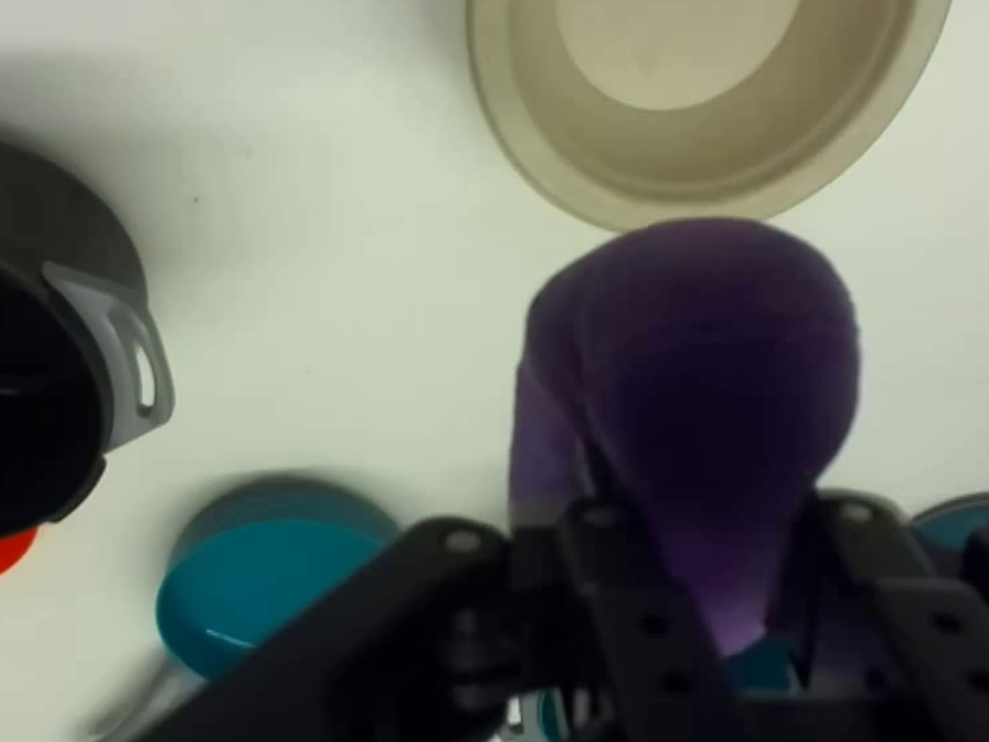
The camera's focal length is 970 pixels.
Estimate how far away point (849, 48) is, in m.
0.327
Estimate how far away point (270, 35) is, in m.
0.323
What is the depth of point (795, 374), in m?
0.130
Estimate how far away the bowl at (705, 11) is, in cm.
32.1
